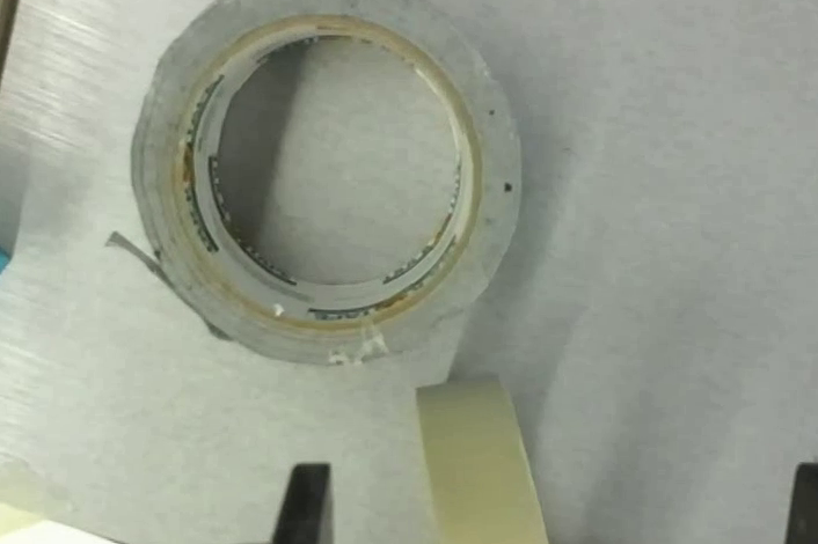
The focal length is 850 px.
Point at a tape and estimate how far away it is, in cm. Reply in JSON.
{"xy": [304, 321], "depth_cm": 22.7}
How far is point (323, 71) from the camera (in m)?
0.251
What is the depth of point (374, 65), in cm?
25.0
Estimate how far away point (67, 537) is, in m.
0.304
